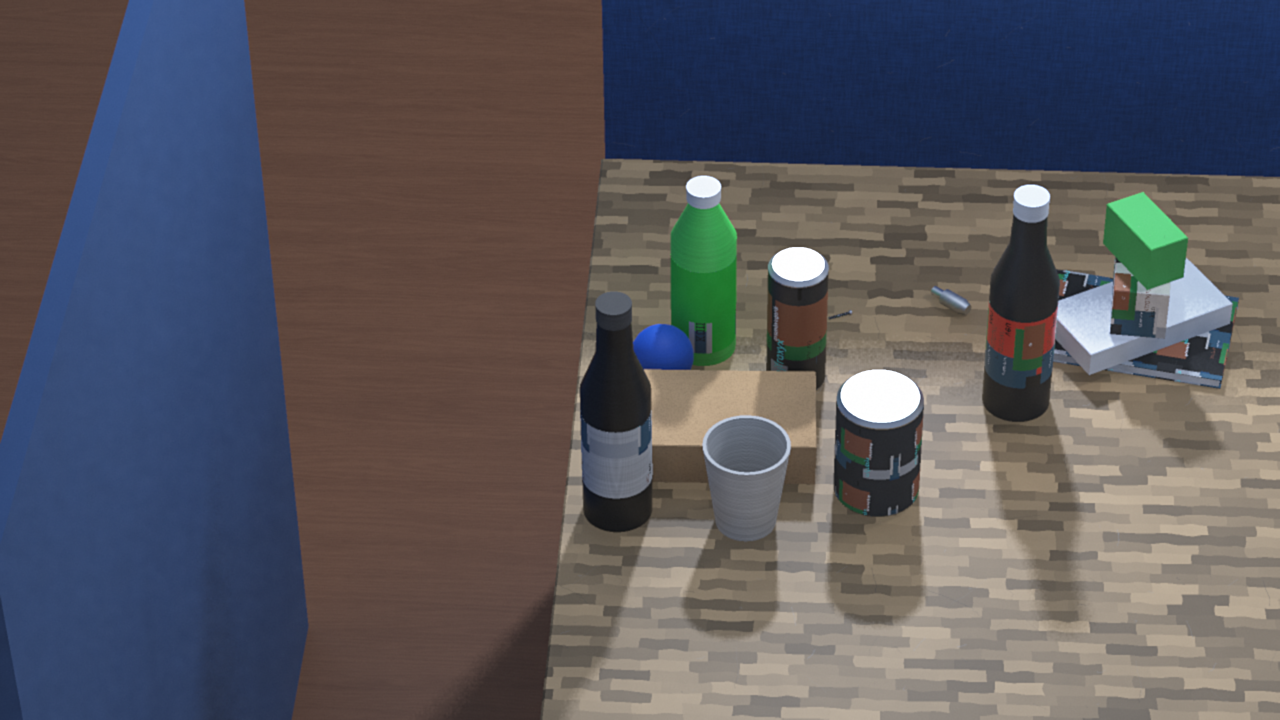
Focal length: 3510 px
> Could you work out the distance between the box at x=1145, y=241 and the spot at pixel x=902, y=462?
about 31 cm
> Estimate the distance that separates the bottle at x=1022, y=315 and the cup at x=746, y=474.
about 29 cm
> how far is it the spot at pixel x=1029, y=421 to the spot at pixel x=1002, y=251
about 24 cm
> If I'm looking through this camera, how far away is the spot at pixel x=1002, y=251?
about 328 cm
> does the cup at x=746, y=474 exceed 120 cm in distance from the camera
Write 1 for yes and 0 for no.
1
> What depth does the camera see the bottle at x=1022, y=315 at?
about 302 cm
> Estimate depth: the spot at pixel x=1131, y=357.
about 315 cm
